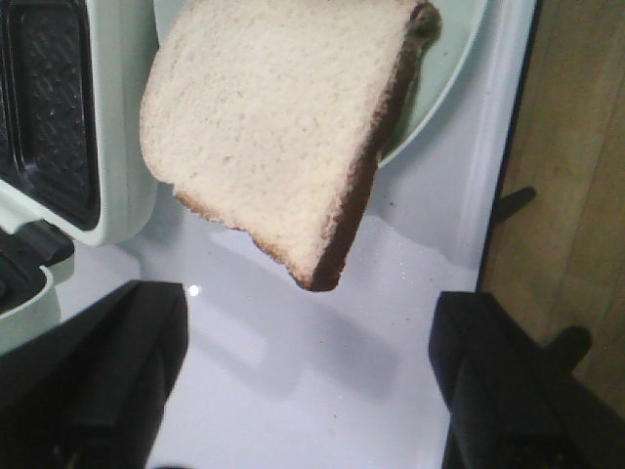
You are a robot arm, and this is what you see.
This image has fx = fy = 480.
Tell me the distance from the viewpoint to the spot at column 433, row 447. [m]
0.215 meters
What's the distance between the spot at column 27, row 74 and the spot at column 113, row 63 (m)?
0.099 meters
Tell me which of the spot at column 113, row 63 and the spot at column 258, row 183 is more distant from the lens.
The spot at column 113, row 63
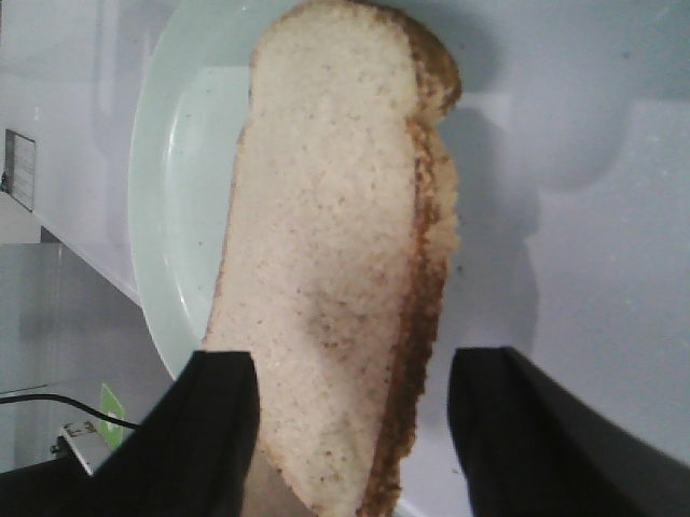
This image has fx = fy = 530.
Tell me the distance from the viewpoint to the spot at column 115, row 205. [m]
0.365 meters
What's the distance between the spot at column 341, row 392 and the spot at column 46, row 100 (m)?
0.457 meters
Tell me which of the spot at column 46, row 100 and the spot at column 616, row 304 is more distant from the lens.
The spot at column 46, row 100
